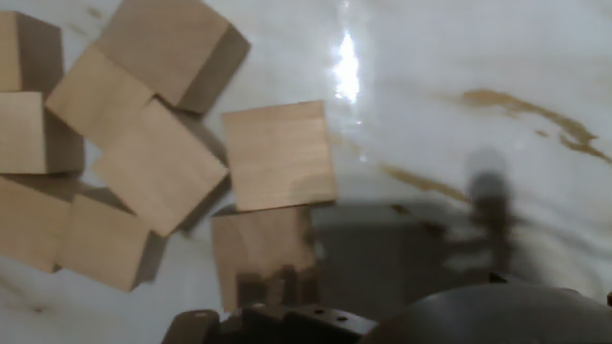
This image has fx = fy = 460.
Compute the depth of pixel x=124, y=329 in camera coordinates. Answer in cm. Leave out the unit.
34.0

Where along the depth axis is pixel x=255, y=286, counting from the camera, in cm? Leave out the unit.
27.2

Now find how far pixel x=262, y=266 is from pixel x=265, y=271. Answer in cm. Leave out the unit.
0.4

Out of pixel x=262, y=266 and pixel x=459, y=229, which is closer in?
pixel x=262, y=266

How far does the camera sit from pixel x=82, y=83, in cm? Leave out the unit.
28.0

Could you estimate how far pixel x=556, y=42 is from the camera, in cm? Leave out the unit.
31.3

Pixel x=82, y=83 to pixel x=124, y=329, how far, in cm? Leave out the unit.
17.8

